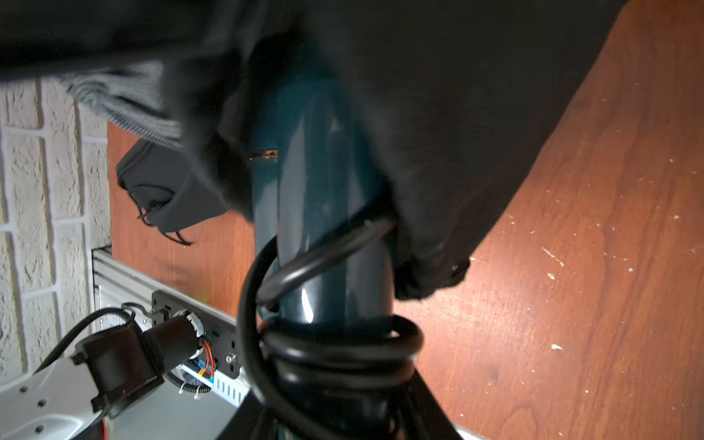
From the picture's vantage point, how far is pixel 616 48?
17.2 cm

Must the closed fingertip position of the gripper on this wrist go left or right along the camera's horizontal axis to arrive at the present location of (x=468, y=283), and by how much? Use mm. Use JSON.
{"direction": "right", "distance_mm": 117}

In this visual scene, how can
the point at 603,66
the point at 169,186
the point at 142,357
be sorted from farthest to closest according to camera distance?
the point at 142,357 > the point at 169,186 > the point at 603,66

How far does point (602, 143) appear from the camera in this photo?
7.09 inches

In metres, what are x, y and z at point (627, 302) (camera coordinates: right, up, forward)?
(0.216, -0.060, 0.185)

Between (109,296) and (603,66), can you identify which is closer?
(603,66)

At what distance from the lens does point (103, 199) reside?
0.515 metres

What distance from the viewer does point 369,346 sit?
0.062 metres

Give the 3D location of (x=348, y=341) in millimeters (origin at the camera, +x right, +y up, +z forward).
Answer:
(2, -30, 63)

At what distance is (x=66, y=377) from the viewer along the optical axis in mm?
237

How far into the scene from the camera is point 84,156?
0.480 m

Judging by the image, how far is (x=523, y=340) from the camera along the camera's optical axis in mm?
214

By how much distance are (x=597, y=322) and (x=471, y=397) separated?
0.121 m

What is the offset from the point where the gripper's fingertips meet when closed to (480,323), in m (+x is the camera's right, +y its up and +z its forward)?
(0.128, -0.042, 0.131)

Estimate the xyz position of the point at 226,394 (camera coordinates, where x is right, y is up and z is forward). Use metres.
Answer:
(-0.171, -0.253, 0.376)

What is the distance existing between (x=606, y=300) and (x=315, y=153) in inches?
10.17

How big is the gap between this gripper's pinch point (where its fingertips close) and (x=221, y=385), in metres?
0.387

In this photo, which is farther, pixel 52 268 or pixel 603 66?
pixel 52 268

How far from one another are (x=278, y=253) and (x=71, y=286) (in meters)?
0.689

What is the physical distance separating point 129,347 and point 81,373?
47 millimetres

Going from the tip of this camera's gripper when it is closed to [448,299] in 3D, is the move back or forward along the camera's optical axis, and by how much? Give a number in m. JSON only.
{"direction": "forward", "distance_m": 0.139}

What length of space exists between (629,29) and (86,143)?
29.82 inches

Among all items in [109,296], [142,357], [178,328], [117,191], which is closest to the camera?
[142,357]

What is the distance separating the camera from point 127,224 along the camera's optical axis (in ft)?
1.442

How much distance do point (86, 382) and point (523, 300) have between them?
422 millimetres

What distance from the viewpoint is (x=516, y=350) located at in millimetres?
217

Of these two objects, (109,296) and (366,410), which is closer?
(366,410)
